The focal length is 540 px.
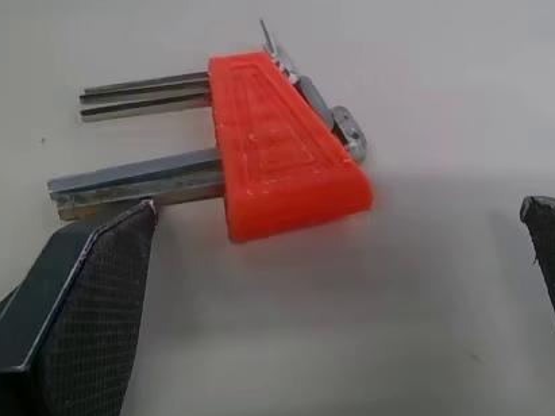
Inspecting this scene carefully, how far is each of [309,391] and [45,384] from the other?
0.047 metres

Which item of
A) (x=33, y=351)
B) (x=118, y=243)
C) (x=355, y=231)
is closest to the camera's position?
(x=33, y=351)

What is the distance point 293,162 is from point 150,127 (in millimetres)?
40

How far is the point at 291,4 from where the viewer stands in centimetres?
14.7

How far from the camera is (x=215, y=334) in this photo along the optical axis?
97 mm

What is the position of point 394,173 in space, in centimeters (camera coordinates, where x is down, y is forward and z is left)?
(-0.8, 11.9, -2.6)

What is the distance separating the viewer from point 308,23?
14.3 centimetres

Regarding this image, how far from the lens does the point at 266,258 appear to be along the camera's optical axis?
10.7 centimetres

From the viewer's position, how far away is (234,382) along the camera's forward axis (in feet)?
0.302

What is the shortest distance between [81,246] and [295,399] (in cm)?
4.4

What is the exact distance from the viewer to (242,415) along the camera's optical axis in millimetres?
89

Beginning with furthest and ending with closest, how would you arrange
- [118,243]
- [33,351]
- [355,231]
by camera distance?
[355,231] → [118,243] → [33,351]

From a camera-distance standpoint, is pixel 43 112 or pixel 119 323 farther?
pixel 43 112

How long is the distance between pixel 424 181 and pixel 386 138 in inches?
0.55

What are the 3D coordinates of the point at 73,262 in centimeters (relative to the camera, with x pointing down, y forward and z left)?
(0.7, 6.9, 2.7)

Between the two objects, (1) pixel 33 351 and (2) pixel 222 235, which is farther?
(2) pixel 222 235

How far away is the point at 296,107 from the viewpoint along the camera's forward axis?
0.356 feet

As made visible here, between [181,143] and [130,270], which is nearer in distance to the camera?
[130,270]

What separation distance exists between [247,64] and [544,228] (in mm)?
69

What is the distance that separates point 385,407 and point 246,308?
0.098 ft

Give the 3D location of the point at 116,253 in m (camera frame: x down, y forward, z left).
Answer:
(0.007, 0.079, 0.024)

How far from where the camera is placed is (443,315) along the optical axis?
101 millimetres

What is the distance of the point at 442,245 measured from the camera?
0.360 feet
